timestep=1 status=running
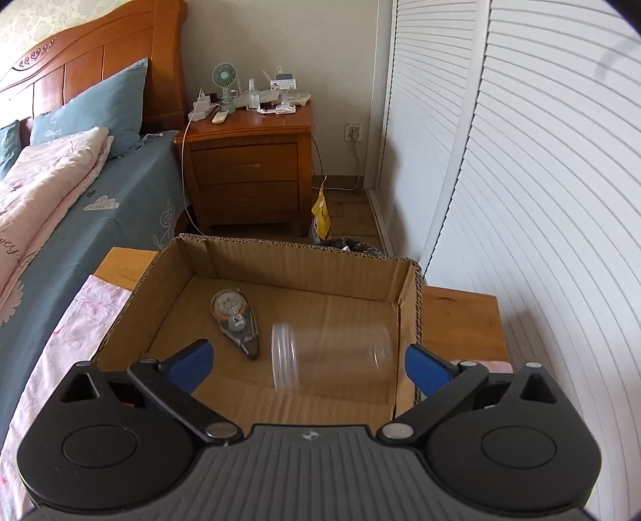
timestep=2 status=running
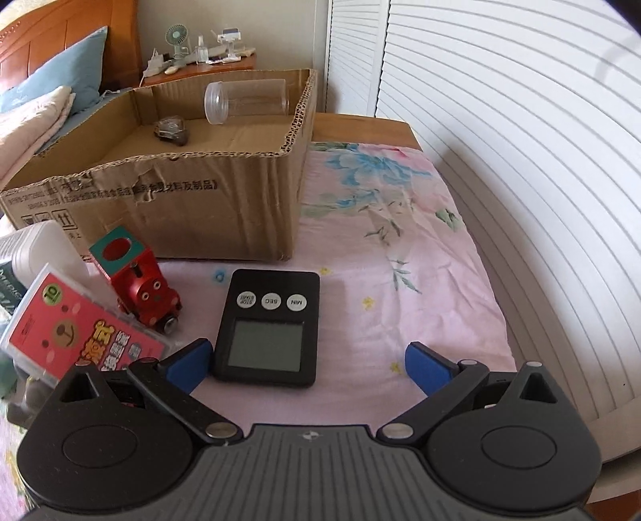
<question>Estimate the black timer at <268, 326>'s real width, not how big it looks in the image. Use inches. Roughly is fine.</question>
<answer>about 2 inches</answer>
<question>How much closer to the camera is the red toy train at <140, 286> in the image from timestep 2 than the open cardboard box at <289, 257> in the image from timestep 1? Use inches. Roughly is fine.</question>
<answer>6 inches</answer>
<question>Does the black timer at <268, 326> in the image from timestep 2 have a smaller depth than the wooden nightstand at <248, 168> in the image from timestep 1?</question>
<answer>yes</answer>
